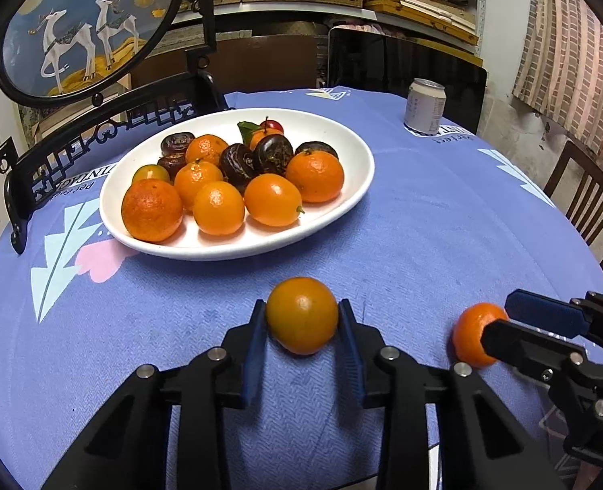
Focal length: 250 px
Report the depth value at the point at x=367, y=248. The depth is 18 centimeters.
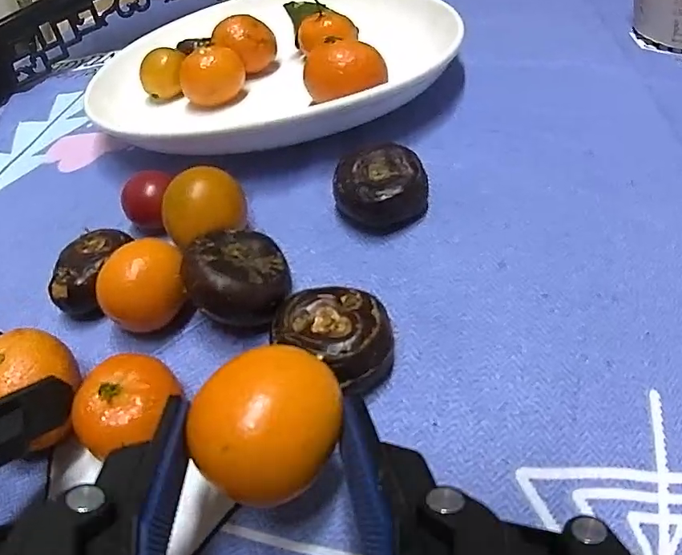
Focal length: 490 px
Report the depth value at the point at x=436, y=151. The depth is 24 centimeters.
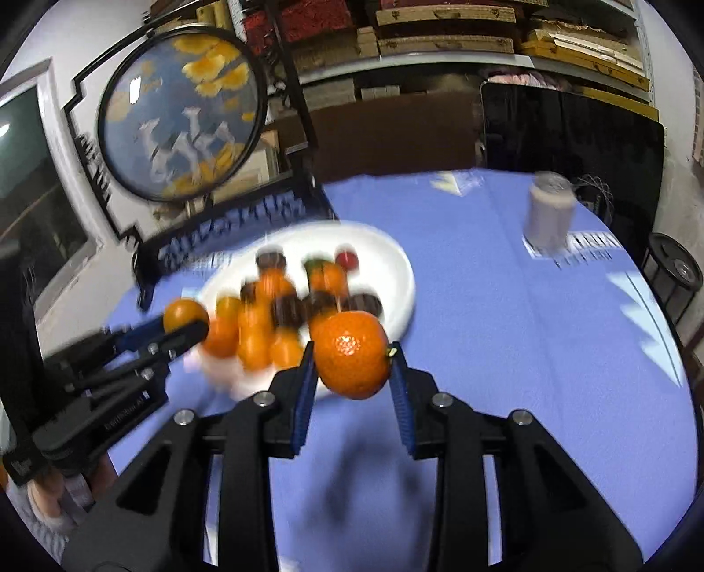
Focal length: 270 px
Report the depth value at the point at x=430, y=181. The depth is 49 centimeters.
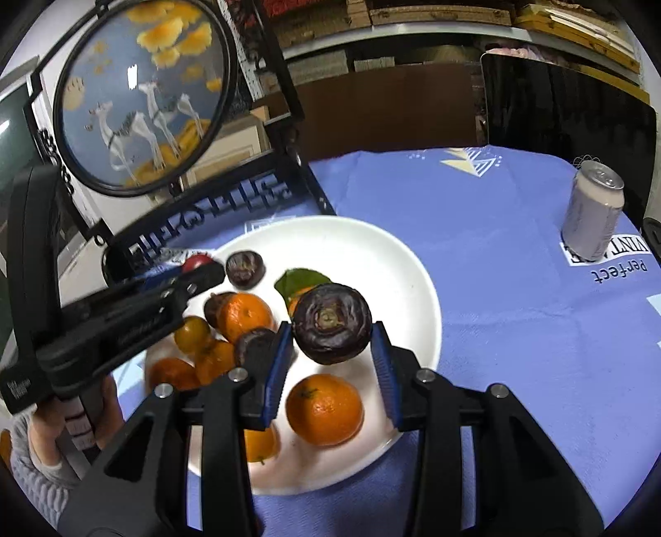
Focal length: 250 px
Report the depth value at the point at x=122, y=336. The depth is 8 centimeters.
